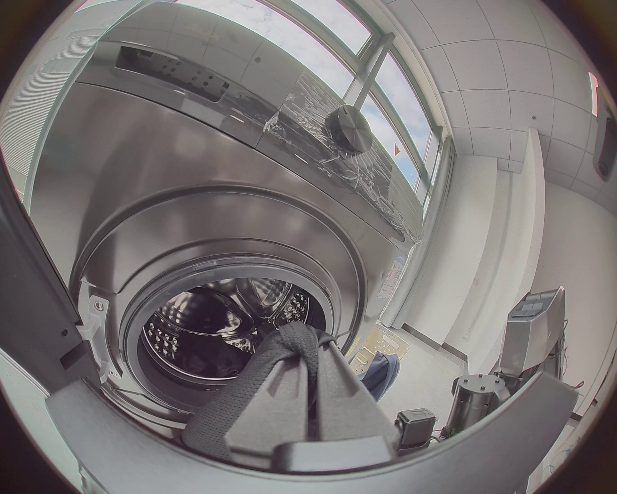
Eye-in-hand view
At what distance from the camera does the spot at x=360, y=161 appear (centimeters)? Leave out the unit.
18.9
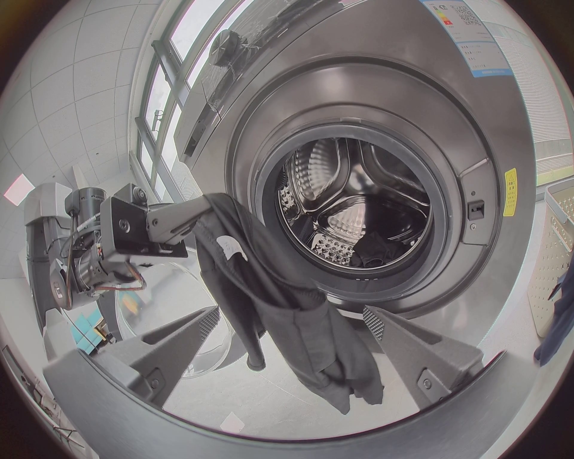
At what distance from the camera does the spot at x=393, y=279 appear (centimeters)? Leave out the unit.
24.3
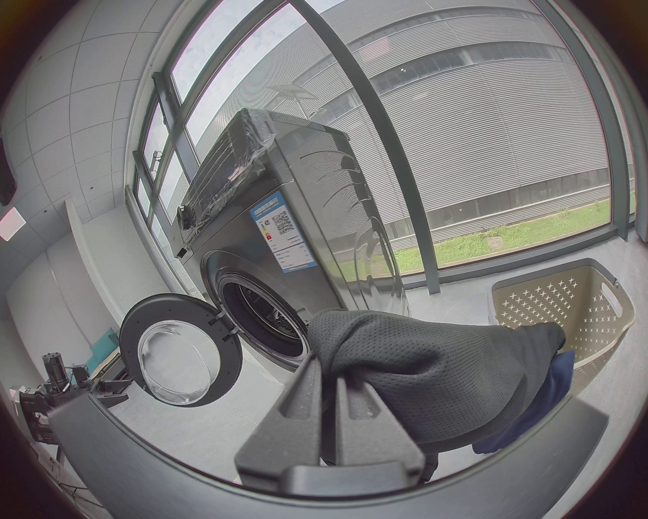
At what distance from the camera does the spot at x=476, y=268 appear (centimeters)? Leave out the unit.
77.8
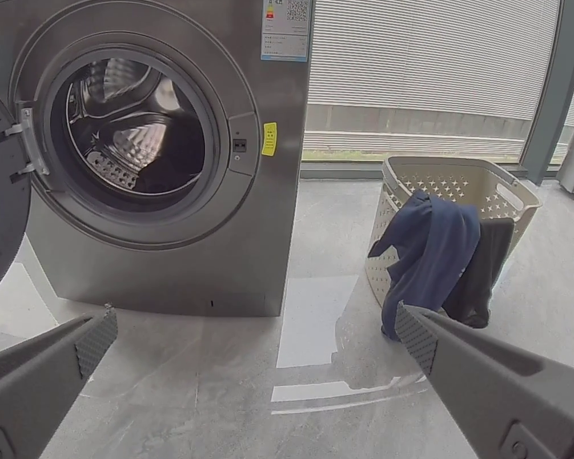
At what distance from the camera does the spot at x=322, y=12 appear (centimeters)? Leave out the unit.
96.0
